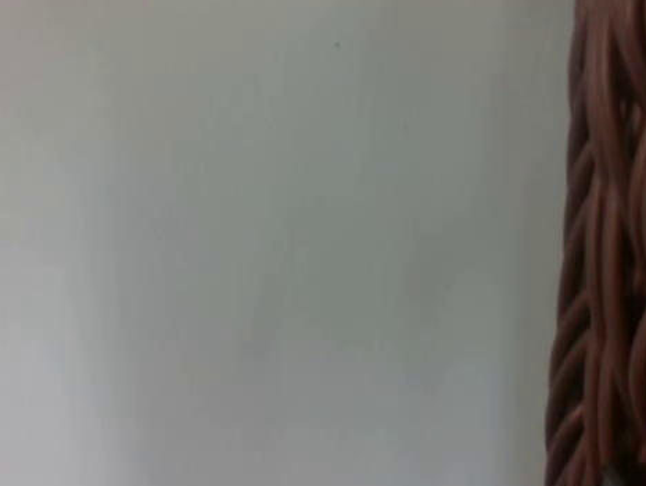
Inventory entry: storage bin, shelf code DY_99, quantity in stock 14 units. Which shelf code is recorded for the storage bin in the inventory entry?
DY_99
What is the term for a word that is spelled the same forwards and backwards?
Such a word is called a palindrome.
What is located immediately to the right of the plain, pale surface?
A brown woven object
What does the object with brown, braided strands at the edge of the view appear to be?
It appears to be part of a wicker basket.
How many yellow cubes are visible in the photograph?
There are no yellow cubes visible in the photograph.
Is point (x=49, y=328) set back farther from the camera than point (x=508, y=43)? Return a boolean.
False
